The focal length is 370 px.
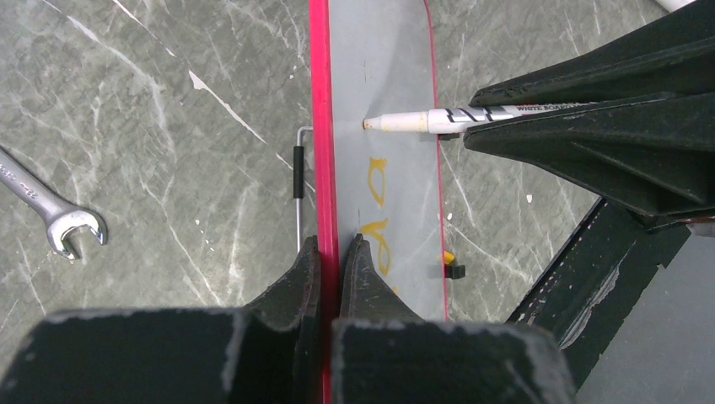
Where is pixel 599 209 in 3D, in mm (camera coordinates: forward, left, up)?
(454, -305, -6)

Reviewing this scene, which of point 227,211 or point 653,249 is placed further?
point 653,249

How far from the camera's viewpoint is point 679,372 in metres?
0.46

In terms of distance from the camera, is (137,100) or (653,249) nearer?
(137,100)

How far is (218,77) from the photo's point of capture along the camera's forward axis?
35.7cm

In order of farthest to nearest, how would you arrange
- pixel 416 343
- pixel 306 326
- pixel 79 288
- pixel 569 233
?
1. pixel 569 233
2. pixel 79 288
3. pixel 306 326
4. pixel 416 343

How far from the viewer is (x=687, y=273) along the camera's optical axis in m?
0.48

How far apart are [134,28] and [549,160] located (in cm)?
38.1

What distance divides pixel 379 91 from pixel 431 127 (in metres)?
0.05

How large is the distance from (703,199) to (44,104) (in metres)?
0.45

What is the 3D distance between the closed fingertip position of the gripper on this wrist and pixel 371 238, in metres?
0.02

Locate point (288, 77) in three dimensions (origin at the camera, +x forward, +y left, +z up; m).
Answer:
(0.373, 0.070, 0.131)

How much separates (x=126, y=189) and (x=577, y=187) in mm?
499

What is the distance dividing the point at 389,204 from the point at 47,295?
32.4 centimetres

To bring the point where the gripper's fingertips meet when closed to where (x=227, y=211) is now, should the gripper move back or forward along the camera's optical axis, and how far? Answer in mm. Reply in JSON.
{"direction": "forward", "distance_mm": 203}

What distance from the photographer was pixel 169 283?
1.109ft

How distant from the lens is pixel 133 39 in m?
0.34

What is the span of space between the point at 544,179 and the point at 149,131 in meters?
0.43

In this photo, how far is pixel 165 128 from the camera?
1.128 feet

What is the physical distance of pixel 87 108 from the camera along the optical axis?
33.0 centimetres

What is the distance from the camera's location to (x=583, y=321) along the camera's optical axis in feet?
1.43

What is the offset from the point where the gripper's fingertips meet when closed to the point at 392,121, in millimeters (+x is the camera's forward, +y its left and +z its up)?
(8, -22, 53)

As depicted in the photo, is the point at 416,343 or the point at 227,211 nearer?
the point at 416,343

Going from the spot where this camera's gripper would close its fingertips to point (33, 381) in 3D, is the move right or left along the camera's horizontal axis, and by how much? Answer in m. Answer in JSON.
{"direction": "left", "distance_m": 0.021}

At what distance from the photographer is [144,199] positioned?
1.105 ft

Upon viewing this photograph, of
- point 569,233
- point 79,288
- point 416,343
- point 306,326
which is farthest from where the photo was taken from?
point 569,233

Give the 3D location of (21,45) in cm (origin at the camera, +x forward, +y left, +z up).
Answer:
(32.2, 29.9, 14.2)
